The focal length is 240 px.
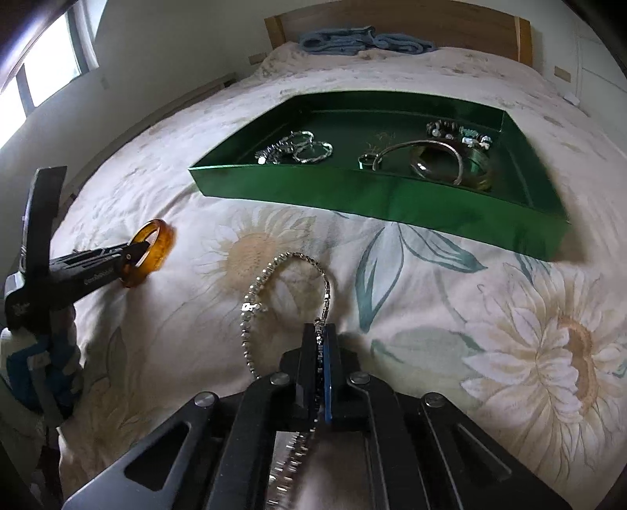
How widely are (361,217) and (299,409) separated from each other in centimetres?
11.7

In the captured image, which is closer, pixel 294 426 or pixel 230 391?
pixel 294 426

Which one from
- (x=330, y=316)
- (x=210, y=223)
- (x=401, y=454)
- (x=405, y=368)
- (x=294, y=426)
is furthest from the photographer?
(x=210, y=223)

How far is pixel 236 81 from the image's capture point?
1.574 metres

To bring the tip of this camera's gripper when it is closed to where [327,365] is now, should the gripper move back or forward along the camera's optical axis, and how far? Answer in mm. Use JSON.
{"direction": "back", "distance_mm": 44}

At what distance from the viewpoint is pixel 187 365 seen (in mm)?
110

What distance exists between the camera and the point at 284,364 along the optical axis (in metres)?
0.090

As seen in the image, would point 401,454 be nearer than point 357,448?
Yes

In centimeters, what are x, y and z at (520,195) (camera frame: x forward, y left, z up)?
(13.6, -16.0, 5.7)

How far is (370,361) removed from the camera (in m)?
0.096

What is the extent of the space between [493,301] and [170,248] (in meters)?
0.231

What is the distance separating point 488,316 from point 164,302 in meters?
0.194

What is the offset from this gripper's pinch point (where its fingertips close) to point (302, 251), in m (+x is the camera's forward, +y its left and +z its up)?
(0.013, 0.011, 0.046)

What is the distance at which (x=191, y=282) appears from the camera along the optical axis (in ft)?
0.480

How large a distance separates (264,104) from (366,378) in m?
0.546

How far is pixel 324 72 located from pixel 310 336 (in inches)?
38.56

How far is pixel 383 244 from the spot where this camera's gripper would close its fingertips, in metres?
0.061

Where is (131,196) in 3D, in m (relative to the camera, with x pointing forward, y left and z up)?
(0.300, 0.313, 0.119)

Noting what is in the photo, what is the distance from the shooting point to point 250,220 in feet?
0.556

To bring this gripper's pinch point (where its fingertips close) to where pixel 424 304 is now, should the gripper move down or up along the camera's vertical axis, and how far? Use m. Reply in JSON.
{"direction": "up", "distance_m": 0.019}

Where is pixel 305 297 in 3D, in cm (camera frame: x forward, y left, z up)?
(12.2, 0.7, -1.5)

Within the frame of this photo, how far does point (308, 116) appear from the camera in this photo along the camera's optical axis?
0.990 ft

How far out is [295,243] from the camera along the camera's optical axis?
147 millimetres

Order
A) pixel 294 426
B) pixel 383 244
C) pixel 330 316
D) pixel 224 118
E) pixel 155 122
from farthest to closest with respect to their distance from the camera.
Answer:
pixel 155 122
pixel 224 118
pixel 383 244
pixel 330 316
pixel 294 426

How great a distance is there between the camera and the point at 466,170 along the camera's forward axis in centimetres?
16.3

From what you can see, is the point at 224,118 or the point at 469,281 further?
the point at 224,118

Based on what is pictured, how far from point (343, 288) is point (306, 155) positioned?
5.97 inches
